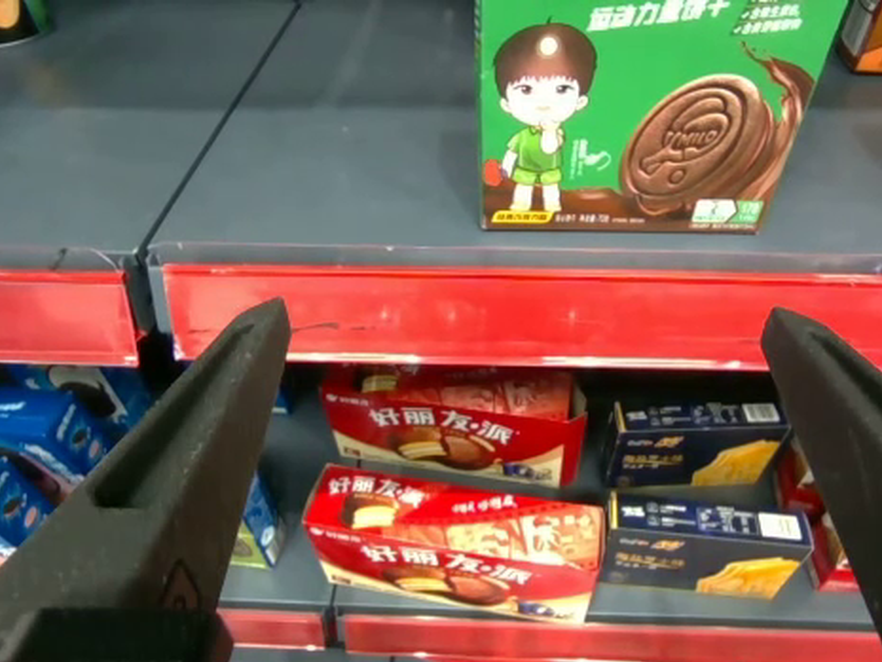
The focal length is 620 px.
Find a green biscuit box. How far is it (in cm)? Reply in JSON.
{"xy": [653, 95], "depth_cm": 20.7}
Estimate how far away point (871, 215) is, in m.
0.251
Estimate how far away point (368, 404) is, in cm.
56.4
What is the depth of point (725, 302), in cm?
24.6
